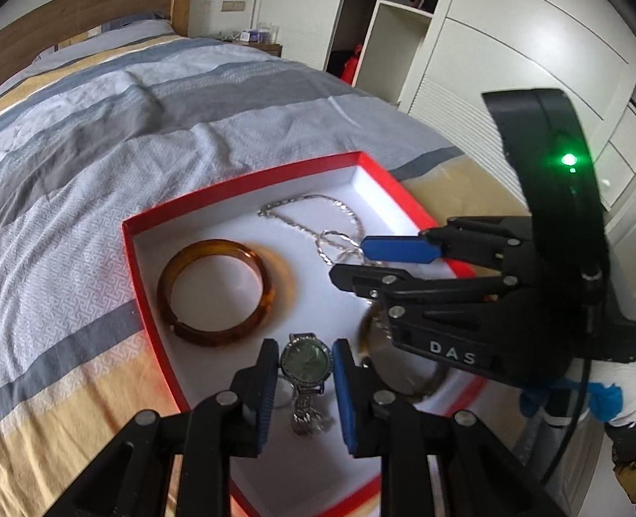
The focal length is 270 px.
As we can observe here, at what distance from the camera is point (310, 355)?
4.34 inches

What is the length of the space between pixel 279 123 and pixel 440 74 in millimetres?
942

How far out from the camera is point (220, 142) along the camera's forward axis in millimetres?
255

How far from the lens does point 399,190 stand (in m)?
0.215

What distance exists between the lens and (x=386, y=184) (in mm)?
225

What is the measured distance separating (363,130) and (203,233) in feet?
0.839

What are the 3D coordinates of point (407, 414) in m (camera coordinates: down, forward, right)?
(0.045, 0.067, 0.027)

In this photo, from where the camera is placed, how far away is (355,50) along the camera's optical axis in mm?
1209

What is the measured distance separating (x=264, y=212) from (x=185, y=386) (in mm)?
142

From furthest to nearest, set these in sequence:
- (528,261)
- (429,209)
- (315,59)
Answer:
(315,59), (429,209), (528,261)

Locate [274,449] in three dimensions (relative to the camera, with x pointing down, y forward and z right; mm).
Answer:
(106, 123, -23)

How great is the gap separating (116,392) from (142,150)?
0.231 meters

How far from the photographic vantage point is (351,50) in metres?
1.194

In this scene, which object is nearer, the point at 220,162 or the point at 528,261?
the point at 528,261

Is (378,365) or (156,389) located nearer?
(156,389)

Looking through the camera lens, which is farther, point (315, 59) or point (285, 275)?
point (315, 59)

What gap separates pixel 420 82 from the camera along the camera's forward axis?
0.902 metres

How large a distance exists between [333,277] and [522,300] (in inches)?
4.40

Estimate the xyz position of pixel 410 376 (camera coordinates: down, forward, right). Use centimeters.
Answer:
(7.9, 16.5, 6.4)

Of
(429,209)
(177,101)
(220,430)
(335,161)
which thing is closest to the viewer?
(220,430)

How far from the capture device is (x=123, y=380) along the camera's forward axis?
4.62 inches

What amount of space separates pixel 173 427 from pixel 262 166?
0.749 feet

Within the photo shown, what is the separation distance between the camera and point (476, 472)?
4.1cm
